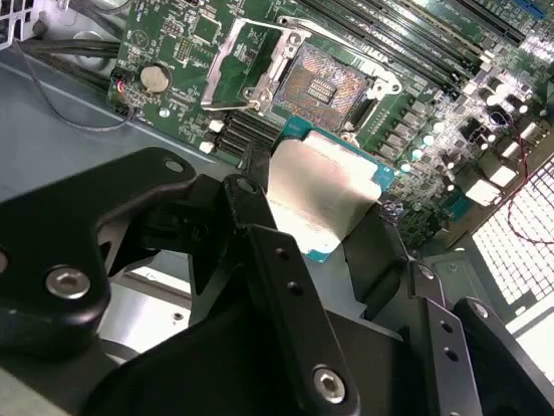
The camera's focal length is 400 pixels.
Depth reading at the spot at (459,47) in cm? Round it. Spell it out.
=> Twenty-seven centimetres.
What's the straight distance from the spot at (48,37) over to the spot at (459,47) in cm? Round it. Spell it out.
=> Thirty centimetres.
How far is the spot at (498,335) from where the picture was taken in cm? Round it. Spell it out.
=> Ten centimetres.
Tell me if the spot at (361,100) is nearer to the camera than 20 centimetres.
=> No.
